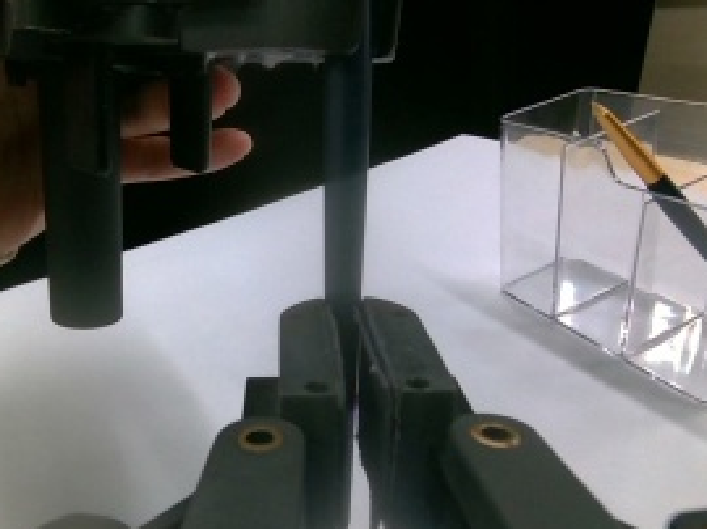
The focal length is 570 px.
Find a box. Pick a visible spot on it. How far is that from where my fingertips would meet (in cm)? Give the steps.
Where the fingertips would meet: at (337, 347), depth ≈ 11.2 cm
Box: at (606, 268), depth ≈ 25.1 cm
Forward = object depth − fingertip depth = 25.1 − 11.2 = 13.9 cm
Right of the fingertips ≈ 13.0 cm
Down from the fingertips ≈ -2.7 cm
Total distance = √(forward² + right² + down²) = √(13.9² + 13.0² + (-2.7)²) = 19.2 cm
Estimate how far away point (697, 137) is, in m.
0.25
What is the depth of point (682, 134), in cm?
25.2
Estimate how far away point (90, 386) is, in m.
0.33
